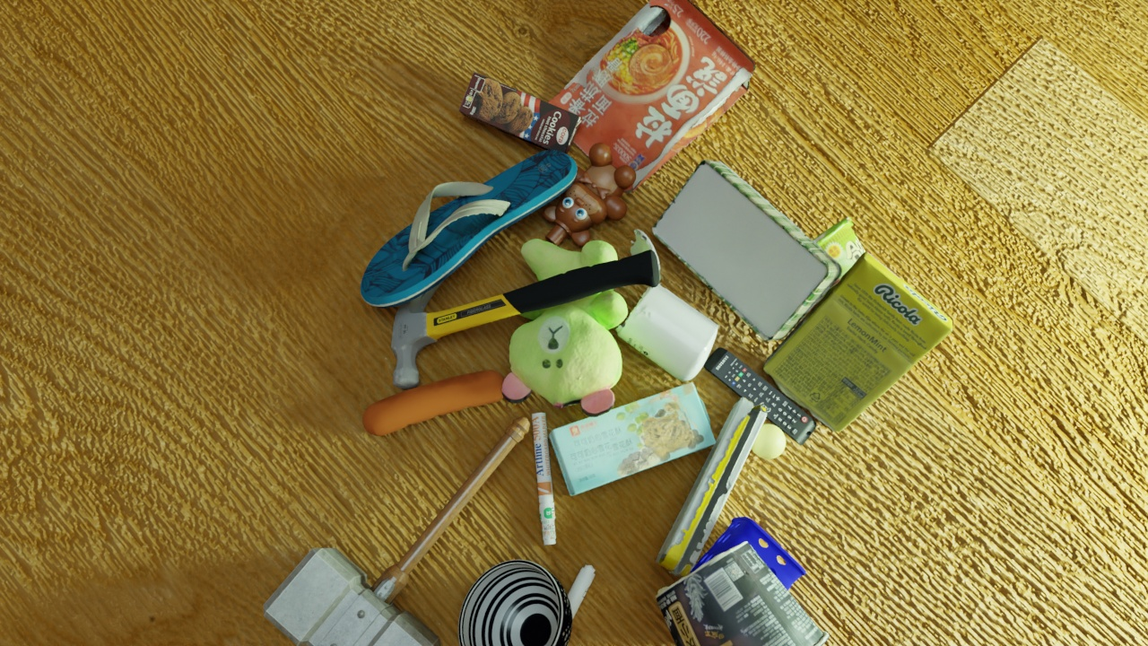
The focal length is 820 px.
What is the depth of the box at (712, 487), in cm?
90.9
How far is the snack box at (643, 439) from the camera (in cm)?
92.3
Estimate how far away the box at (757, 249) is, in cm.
94.3
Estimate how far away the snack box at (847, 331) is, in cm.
92.4
